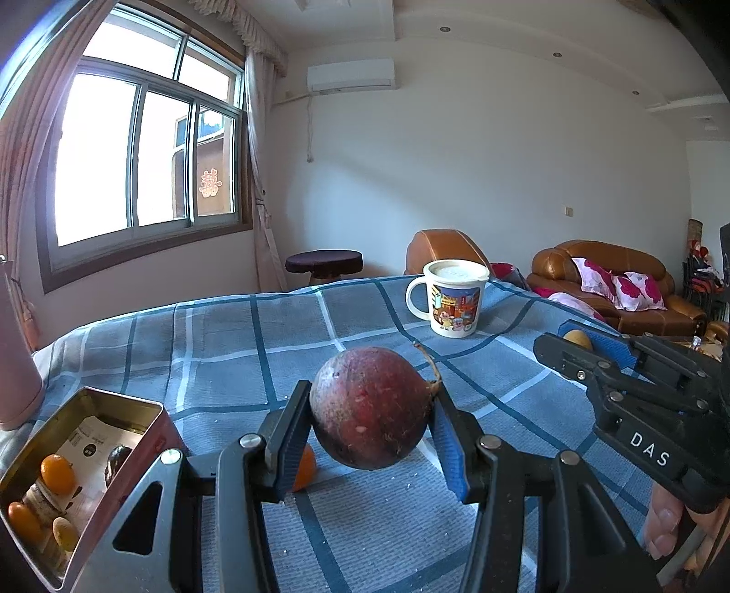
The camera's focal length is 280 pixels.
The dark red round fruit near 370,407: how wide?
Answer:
1.8 in
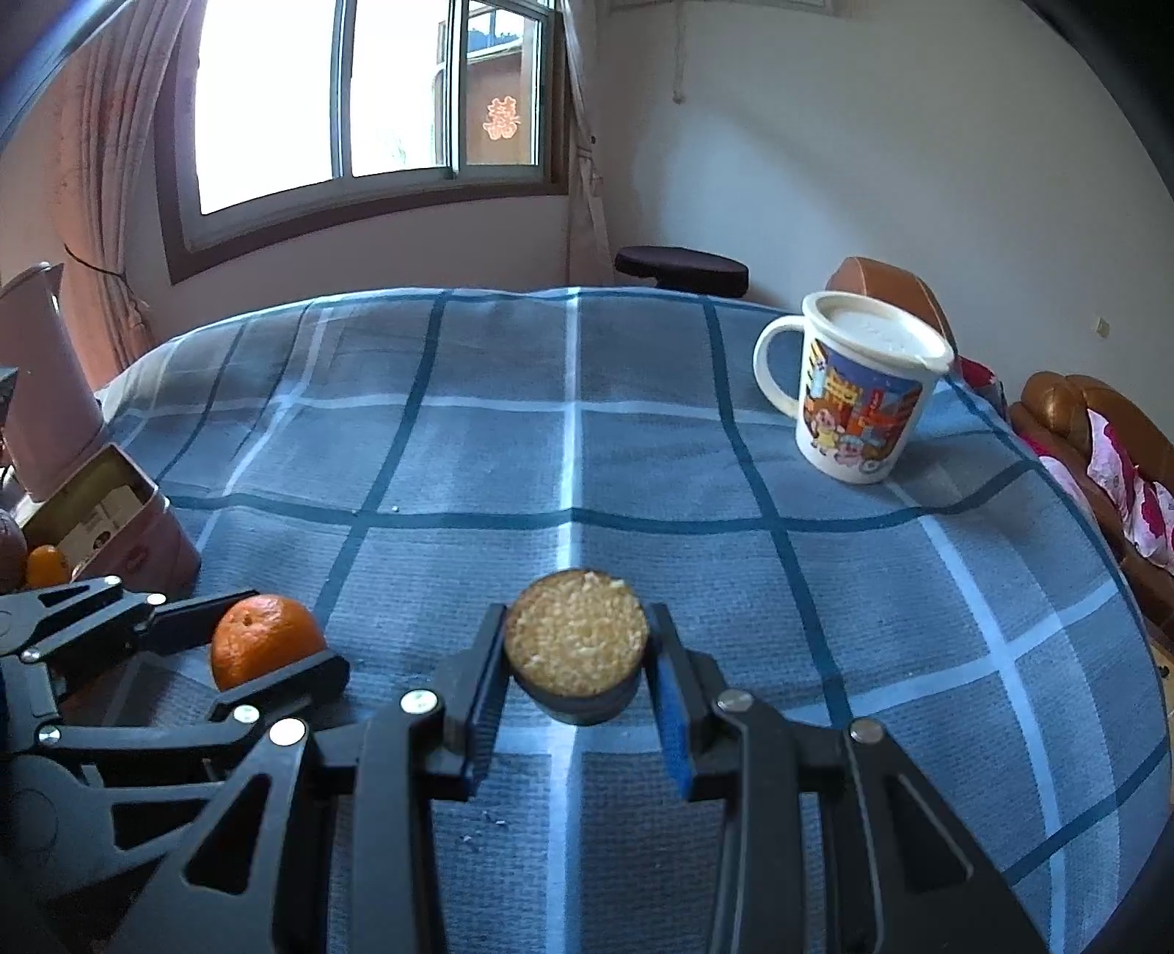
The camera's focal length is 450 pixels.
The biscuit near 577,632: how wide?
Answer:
1.3 in
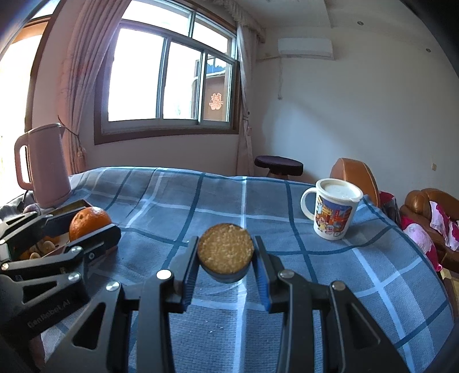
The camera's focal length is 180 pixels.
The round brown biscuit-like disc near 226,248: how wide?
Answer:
1.3 in
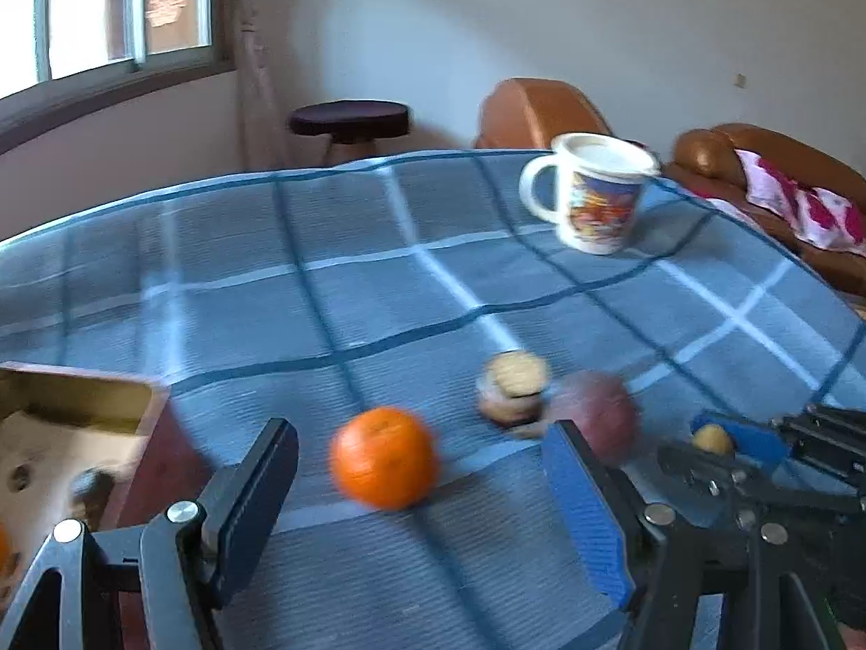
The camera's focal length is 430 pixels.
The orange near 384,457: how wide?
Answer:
1.9 in
